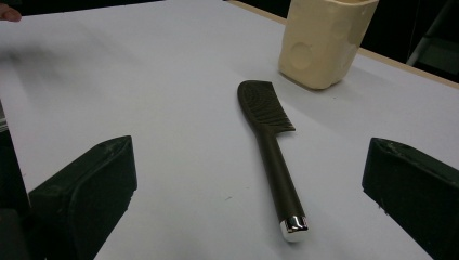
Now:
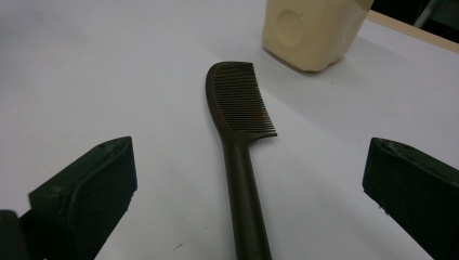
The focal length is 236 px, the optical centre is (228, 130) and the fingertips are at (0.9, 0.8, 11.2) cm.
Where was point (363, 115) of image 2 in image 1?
[360, 121]
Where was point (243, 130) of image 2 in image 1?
[270, 124]
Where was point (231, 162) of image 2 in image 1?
[264, 144]
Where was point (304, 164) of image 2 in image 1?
[317, 151]
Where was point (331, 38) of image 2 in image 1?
[333, 63]
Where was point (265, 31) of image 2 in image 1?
[281, 59]
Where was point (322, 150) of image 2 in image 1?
[330, 142]
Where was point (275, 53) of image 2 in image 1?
[289, 75]
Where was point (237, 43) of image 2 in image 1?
[258, 68]
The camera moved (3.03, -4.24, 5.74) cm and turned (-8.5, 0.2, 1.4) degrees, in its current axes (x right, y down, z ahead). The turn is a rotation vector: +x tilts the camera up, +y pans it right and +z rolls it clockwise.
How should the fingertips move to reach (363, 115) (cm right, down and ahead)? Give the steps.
Same point in image 1: (360, 121)
Lens distortion: small
Corrected for the turn = (360, 121) rotated by (8.5, -0.2, -1.4) degrees = (361, 82)
Parallax in y = 82 - 115 = -33 px
Pixels from centre = 82 - 130 = -48 px
Depth = (focal length * move down - pixels from centre * move ahead) / parallax = (236 * (-4.24) - (-48) * 5.74) / (-33) = (-1000.64 - (-275.52)) / (-33) = -725.12 / (-33) = 22.0 cm
Right of the camera = (x - centre x) * depth / focal length = (363 - 228) * 22.0 / 236 = 12.6 cm
Down from the camera = (y - centre y) * depth / focal length = (115 - 130) * 22.0 / 236 = -1.4 cm
From the fingertips = (right, down, depth) - fingertips = (12.6, -1.4, 22.0) - (0.9, 0.8, 11.2) = (11.7, -2.2, 10.8) cm
Is that point where the fingertips would close? no
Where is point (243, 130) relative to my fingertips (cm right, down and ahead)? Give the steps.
Same point in image 1: (270, 124)
Lens distortion: small
Corrected for the turn = (270, 124) rotated by (8.5, -0.2, -1.4) degrees = (269, 88)
Parallax in y = 88 - 130 = -42 px
Pixels from centre = 88 - 130 = -42 px
Depth = (focal length * move down - pixels from centre * move ahead) / parallax = (236 * (-4.24) - (-42) * 5.74) / (-42) = (-1000.64 - (-241.08)) / (-42) = -759.56 / (-42) = 18.1 cm
Right of the camera = (x - centre x) * depth / focal length = (243 - 228) * 18.1 / 236 = 1.2 cm
Down from the camera = (y - centre y) * depth / focal length = (130 - 130) * 18.1 / 236 = 0.0 cm
From the fingertips = (right, down, depth) - fingertips = (1.2, 0.0, 18.1) - (0.9, 0.8, 11.2) = (0.3, -0.8, 6.9) cm
Is that point where the fingertips would close? no
